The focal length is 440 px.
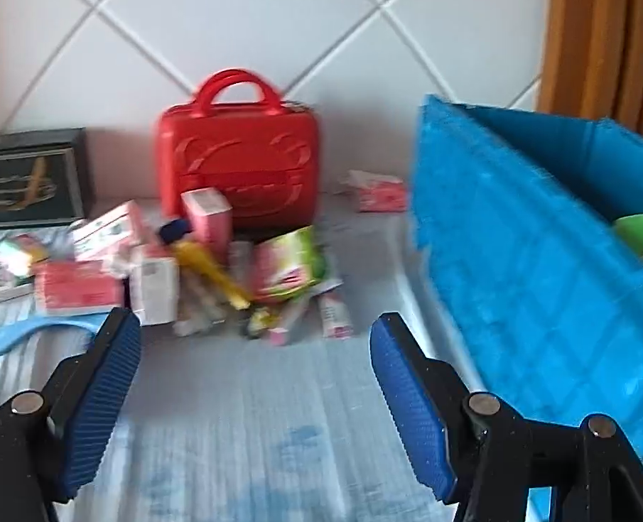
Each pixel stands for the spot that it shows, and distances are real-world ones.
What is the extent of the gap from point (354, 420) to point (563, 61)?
89.2cm

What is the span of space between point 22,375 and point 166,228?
338 millimetres

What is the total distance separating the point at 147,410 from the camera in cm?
46.4

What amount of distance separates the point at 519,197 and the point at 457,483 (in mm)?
366

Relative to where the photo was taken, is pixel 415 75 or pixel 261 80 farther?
pixel 415 75

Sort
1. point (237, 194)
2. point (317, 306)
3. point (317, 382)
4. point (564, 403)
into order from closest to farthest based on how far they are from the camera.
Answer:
point (564, 403) < point (317, 382) < point (317, 306) < point (237, 194)

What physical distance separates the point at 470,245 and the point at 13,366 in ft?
1.96

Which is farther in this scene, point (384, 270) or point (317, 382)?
point (384, 270)

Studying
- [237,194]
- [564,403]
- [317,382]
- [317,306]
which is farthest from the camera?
[237,194]

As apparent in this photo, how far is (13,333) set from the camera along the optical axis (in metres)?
0.50

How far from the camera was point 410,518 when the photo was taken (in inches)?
15.22

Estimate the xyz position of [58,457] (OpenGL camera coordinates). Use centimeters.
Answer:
(-4.4, -3.7, -6.2)

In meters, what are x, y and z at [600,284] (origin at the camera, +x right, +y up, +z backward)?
(0.203, -0.024, -0.271)

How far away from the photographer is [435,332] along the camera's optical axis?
0.61m

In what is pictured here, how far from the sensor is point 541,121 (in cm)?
66.3

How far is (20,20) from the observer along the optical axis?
0.62 meters

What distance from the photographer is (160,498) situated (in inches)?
14.75

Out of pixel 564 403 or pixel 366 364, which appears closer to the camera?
pixel 564 403

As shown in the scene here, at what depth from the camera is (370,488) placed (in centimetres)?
41.6

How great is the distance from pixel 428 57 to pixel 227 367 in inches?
30.00

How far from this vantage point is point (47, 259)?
618mm

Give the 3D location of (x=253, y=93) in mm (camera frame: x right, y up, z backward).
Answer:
(-133, 337, -827)

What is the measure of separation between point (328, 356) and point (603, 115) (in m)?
0.91
